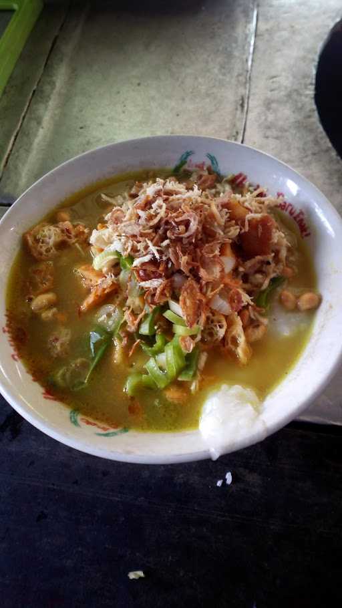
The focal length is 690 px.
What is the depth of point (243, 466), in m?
0.35
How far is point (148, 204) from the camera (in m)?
0.38
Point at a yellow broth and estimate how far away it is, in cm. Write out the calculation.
Location: (116, 374)
Edges: (7, 299), (284, 374)
Apparent size = √((284 − 7)² + (374 − 299)²) = 287 px
Real size ≈ 15.0 cm
Distance from the camera = focal length × real size / apparent size = 690 × 15.0 / 287 = 36.1 cm
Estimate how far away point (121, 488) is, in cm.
35.4
